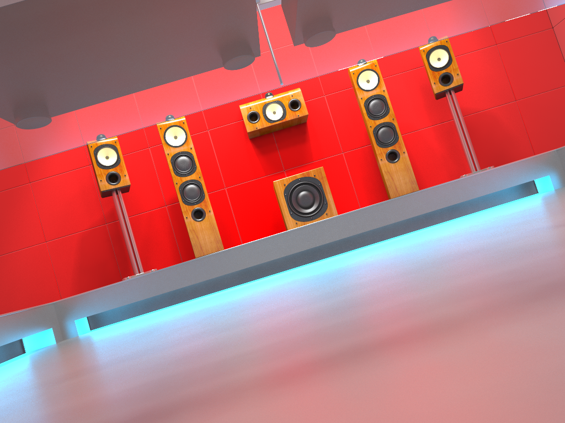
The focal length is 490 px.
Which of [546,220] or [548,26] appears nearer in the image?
[546,220]

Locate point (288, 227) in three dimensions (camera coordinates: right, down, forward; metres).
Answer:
(0.04, 0.11, 3.33)

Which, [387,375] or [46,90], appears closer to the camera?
[387,375]

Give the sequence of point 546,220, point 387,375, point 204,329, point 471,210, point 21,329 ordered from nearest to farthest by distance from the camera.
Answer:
point 387,375
point 204,329
point 546,220
point 21,329
point 471,210

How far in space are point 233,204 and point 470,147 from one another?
6.05 ft

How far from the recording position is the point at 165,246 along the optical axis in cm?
393

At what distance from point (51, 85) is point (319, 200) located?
273cm

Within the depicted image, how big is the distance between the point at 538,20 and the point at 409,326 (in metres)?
4.29

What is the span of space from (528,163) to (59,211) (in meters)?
3.49

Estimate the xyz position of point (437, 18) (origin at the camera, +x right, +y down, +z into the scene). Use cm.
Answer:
(28, -35, 87)

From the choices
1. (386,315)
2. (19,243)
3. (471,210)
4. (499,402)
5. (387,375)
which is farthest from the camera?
(19,243)

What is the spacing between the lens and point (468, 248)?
1446 millimetres

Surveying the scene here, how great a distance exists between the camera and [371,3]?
73 centimetres

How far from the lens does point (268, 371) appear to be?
708 millimetres

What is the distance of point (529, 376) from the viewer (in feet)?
1.37

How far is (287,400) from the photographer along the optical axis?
21.7 inches

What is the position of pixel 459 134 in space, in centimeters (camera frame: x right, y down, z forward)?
(128, -56, 352)

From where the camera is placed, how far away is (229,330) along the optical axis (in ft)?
4.10

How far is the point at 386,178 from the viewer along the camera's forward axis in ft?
11.4

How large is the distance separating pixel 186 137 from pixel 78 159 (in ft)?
3.67

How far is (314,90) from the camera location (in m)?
4.03

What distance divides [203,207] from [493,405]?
3.12m

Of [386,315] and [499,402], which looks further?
[386,315]
